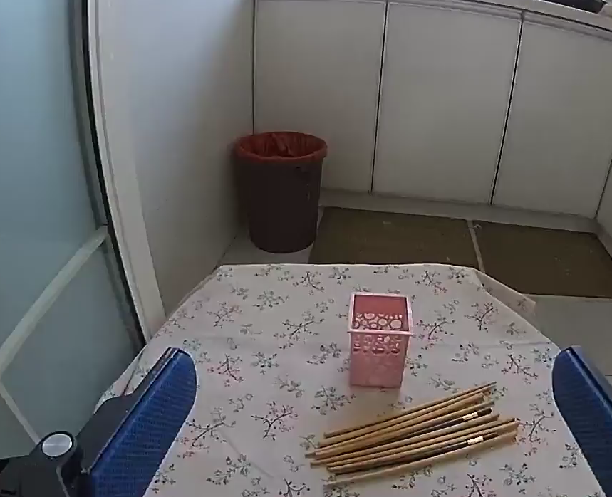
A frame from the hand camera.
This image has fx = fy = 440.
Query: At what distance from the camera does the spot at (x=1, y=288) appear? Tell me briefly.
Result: The camera sees the spot at (x=1, y=288) at a depth of 0.358 m.
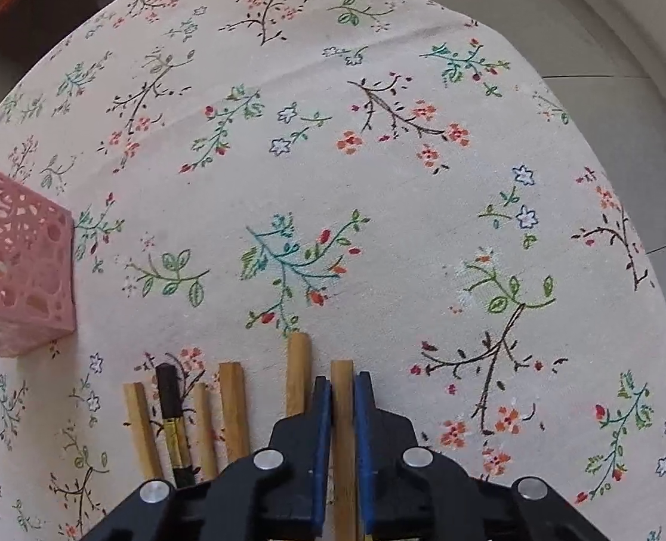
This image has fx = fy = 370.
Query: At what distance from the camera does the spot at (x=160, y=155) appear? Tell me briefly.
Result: The camera sees the spot at (x=160, y=155) at a depth of 0.162 m.
